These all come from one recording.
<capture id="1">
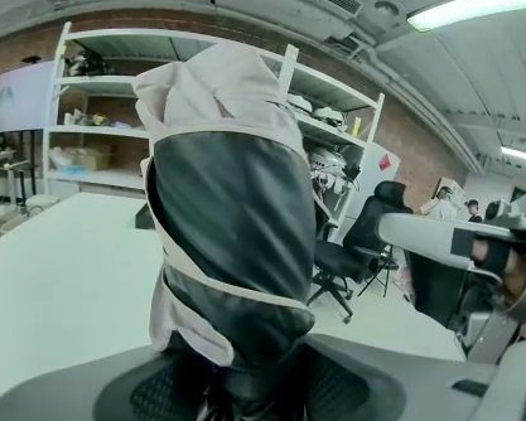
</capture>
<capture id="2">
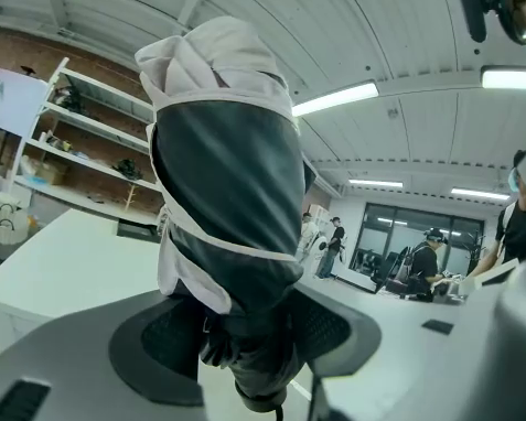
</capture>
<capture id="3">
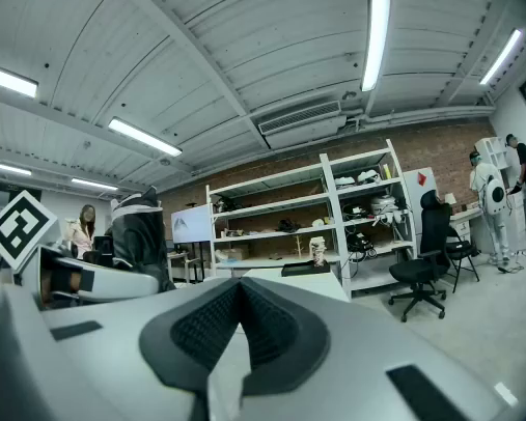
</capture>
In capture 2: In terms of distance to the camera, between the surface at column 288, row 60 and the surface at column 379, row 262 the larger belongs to the surface at column 379, row 262.
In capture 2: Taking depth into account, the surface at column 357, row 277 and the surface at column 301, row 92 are 5.14 m apart.
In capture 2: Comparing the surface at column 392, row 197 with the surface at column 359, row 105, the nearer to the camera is the surface at column 359, row 105.
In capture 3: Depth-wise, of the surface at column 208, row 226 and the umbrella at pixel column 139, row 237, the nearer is the umbrella at pixel column 139, row 237.
